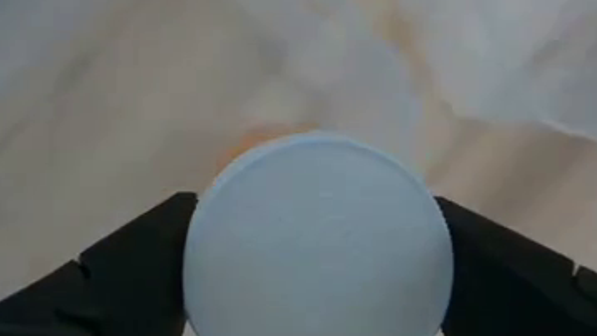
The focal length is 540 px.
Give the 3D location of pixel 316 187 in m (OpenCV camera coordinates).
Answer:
(0.003, 0.003, 0.087)

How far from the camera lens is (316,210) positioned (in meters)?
0.087

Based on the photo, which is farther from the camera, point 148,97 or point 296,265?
point 148,97

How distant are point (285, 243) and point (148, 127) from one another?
0.167 m

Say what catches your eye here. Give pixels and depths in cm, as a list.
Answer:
- white cap (315,263): 8.7 cm

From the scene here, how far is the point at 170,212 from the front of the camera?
9.5cm

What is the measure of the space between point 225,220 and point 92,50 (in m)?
0.178

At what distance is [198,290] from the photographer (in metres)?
0.086

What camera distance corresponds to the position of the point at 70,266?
7.3cm

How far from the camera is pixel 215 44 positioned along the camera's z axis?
241 millimetres

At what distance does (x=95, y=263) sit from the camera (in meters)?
0.073

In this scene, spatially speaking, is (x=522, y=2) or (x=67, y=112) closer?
(x=67, y=112)

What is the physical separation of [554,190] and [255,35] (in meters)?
0.163

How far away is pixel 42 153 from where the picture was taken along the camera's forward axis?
23.0 centimetres

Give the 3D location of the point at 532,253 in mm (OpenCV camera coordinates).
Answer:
(34, 12, 82)

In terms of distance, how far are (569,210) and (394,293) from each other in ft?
0.705

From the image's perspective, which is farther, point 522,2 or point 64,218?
point 522,2

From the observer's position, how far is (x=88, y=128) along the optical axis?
9.17 inches
